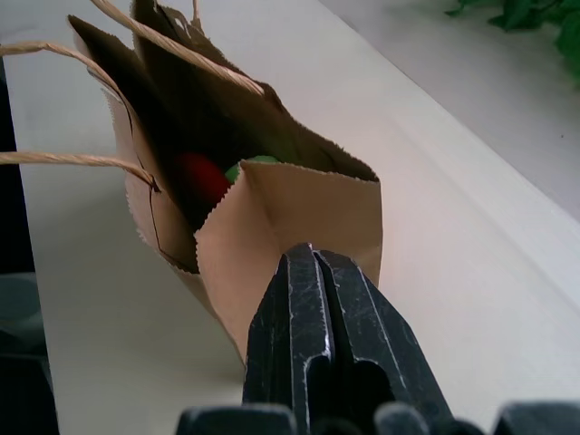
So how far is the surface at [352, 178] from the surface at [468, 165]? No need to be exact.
19 cm

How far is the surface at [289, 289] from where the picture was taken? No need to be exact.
7 cm

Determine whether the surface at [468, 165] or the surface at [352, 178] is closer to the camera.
the surface at [352, 178]

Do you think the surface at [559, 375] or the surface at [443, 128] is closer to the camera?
the surface at [559, 375]

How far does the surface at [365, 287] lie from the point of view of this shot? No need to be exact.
7 cm

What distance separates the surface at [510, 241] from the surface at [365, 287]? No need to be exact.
22 cm

